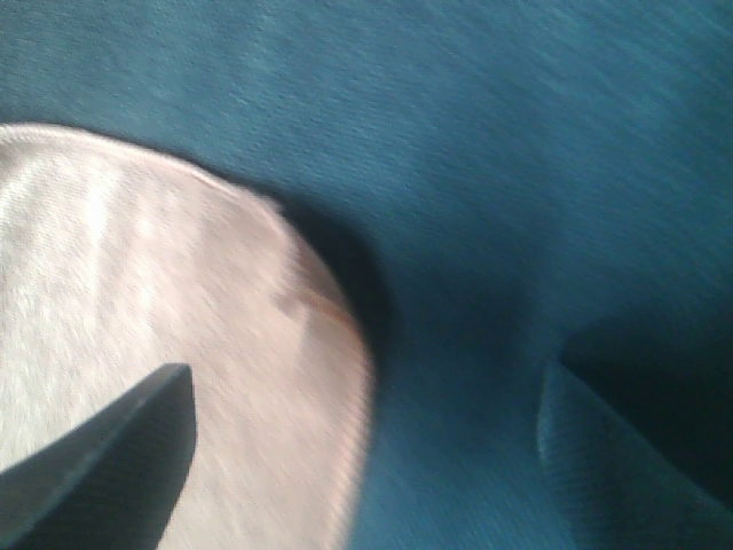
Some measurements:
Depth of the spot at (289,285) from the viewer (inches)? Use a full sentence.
The photo places the spot at (289,285) at a depth of 5.7 inches.

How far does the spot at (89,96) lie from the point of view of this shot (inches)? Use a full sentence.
Looking through the camera, the spot at (89,96) is about 6.6 inches away.

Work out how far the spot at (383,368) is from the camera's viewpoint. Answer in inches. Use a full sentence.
The spot at (383,368) lies at roughly 5.4 inches from the camera.

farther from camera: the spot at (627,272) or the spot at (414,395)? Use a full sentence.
Out of the spot at (627,272) and the spot at (414,395), the one further from the camera is the spot at (414,395).

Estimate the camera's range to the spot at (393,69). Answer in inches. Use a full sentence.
The spot at (393,69) lies at roughly 5.0 inches from the camera.

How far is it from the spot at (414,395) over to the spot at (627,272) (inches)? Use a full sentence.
The Euclidean distance from the spot at (414,395) to the spot at (627,272) measures 2.1 inches.

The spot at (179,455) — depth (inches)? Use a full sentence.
The photo places the spot at (179,455) at a depth of 4.3 inches.

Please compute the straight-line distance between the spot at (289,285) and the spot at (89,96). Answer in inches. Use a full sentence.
A string stretched from the spot at (289,285) to the spot at (89,96) would measure 3.4 inches.

